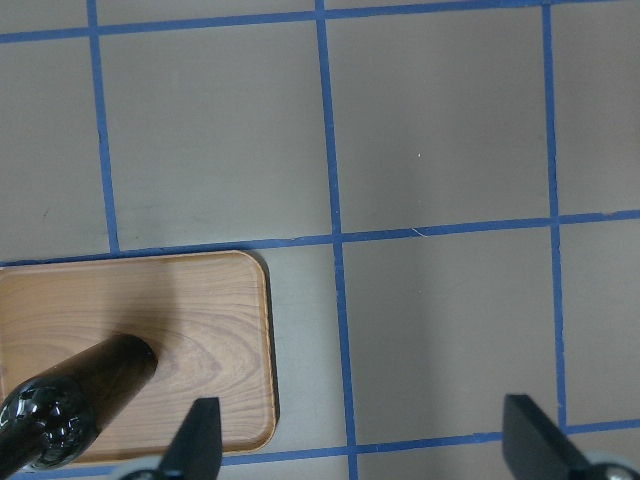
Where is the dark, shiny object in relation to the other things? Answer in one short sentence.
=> The dark, shiny object is over the wood-look tray.
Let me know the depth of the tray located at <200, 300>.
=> 51 centimeters
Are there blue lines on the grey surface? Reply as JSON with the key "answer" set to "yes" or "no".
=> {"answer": "yes"}
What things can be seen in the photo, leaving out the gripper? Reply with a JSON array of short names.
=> ["wood-look tray", "dark glossy bottle-shaped object", "grey surface", "blue grid lines"]
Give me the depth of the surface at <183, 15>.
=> 49 centimeters
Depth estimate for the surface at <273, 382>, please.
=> 51 centimeters
